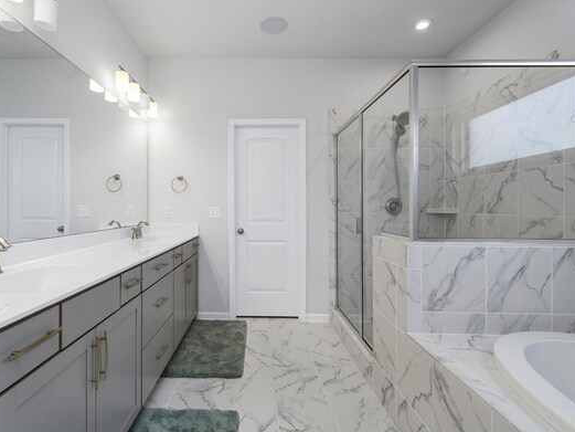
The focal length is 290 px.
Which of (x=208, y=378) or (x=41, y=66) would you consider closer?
(x=41, y=66)

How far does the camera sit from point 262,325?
2716 millimetres

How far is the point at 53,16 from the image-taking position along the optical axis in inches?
56.9

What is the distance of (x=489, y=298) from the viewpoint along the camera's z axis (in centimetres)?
137

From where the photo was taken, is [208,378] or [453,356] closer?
[453,356]

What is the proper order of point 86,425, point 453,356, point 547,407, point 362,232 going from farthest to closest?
point 362,232 → point 453,356 → point 86,425 → point 547,407

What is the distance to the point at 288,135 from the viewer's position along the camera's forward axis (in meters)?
2.90

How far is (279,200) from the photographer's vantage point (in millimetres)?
2910

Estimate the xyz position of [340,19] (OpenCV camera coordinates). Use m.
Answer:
(0.42, -1.59, 2.33)

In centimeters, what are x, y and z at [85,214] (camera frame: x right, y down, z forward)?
(-134, -1, 185)

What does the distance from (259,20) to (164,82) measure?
1136mm

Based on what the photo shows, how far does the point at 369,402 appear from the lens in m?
1.66

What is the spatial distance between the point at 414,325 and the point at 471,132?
1614mm

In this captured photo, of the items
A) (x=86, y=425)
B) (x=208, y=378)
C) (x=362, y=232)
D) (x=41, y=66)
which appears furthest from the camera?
(x=362, y=232)

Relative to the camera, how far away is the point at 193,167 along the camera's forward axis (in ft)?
9.24

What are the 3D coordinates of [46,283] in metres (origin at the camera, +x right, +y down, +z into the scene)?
(-1.09, 0.31, 1.26)

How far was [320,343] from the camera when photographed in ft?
7.92

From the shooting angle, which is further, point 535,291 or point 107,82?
point 107,82

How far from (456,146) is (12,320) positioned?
2541mm

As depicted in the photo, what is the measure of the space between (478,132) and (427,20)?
1.05m

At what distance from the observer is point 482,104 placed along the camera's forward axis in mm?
2131

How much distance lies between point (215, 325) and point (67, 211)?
5.16ft

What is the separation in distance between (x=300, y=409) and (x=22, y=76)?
7.38 feet
